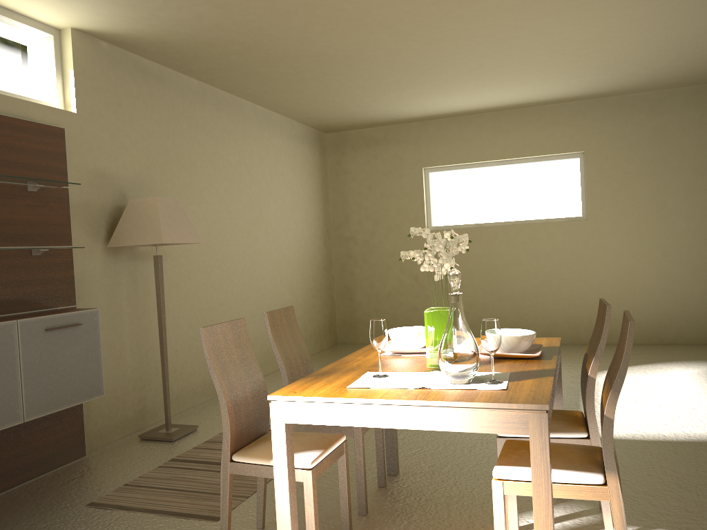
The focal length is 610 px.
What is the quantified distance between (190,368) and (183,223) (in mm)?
1509

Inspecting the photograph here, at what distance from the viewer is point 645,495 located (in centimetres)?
308

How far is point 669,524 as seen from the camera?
2.75m

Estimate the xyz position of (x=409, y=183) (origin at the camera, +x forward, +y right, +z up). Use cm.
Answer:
(826, 76, 109)

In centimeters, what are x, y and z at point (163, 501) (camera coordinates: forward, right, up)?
(334, -104, -129)

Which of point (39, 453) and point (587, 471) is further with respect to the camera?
point (39, 453)

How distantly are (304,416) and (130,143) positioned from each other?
134 inches

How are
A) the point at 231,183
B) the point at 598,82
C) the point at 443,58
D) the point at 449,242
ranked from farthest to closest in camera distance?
the point at 598,82 → the point at 231,183 → the point at 443,58 → the point at 449,242

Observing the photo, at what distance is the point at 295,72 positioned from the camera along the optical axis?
5.68m

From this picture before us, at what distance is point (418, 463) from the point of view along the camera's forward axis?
146 inches

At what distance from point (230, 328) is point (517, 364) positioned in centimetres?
129

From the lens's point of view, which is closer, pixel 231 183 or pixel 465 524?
pixel 465 524

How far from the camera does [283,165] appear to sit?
7.35 metres

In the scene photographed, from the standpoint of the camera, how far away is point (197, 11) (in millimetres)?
4158

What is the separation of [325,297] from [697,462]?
5.46 metres

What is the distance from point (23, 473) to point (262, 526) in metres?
1.77

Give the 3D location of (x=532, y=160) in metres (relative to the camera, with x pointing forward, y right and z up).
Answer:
(7.79, 2.28, 1.33)

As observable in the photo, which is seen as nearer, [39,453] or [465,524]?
[465,524]

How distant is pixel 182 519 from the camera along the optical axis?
10.2ft

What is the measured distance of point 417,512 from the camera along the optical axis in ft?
9.95

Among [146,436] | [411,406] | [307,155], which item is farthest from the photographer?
[307,155]

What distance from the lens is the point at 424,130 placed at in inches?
321

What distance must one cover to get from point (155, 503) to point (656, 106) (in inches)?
268
